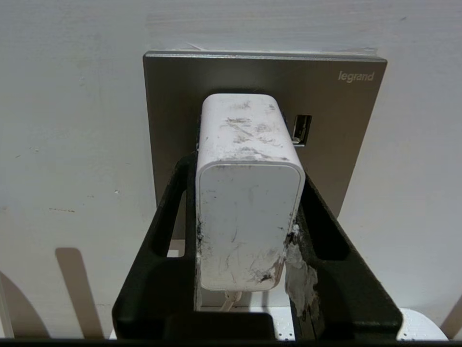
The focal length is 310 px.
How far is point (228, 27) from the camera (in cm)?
11.5
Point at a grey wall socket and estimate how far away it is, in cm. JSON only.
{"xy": [335, 96], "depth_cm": 12.0}
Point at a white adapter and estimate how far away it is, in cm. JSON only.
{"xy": [249, 192], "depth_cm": 9.0}
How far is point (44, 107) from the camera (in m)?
0.130
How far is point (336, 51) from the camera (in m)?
0.120
